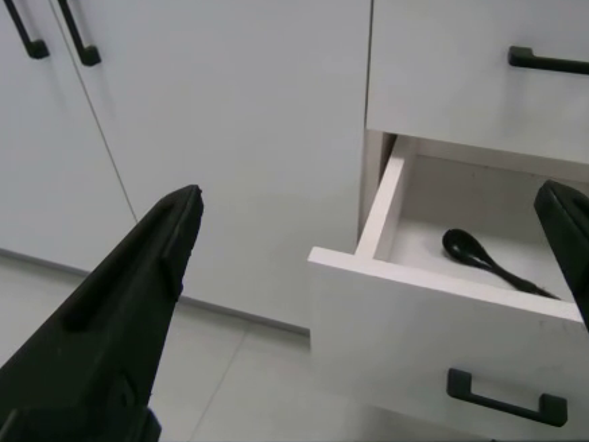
Prompt: Is the spot at x=329, y=178 or the spot at x=39, y=128 the nearer one?
Response: spot at x=329, y=178

Prompt: How much distance separates the camera from the spot at x=349, y=35? I need it in millimetres. Just the number.
Response: 436

Prompt: Is the spot at x=162, y=37 farther from the camera than the spot at x=193, y=291?
Response: No

